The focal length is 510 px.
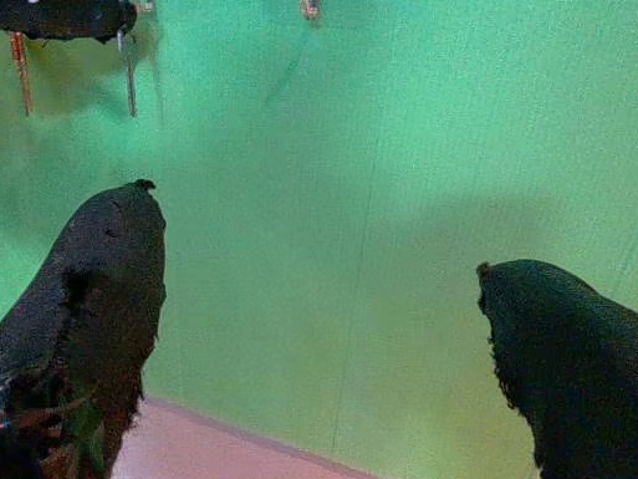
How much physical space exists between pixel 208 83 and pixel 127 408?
0.216 m

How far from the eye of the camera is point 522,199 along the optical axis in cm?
23.5

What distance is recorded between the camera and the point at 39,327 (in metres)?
0.061

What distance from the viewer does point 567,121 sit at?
0.215 m

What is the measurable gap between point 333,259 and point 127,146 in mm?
137

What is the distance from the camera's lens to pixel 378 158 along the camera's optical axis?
24.7 cm

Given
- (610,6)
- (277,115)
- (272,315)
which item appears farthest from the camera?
(272,315)

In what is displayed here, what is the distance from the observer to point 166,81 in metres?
0.262

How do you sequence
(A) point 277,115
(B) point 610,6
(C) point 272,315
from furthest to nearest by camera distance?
(C) point 272,315 → (A) point 277,115 → (B) point 610,6

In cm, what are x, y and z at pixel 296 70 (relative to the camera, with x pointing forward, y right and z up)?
(23.9, -1.1, 8.1)

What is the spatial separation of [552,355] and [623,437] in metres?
0.015

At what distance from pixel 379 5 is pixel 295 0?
0.039 meters

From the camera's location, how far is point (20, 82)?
290mm

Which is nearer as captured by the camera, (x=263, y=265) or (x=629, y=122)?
(x=629, y=122)

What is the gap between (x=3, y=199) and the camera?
340 mm

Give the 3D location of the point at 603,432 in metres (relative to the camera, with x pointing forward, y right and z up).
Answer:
(0.069, 0.037, -0.025)

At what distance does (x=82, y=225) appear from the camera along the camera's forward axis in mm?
78

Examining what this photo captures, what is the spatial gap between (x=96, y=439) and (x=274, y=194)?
0.218 meters

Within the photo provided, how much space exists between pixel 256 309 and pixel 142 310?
0.787 feet

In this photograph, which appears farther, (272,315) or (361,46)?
(272,315)

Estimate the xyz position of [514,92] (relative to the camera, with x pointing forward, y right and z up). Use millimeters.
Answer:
(216, 82, 62)

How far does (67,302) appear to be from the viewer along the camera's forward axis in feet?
0.210

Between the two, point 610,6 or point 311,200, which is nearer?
point 610,6
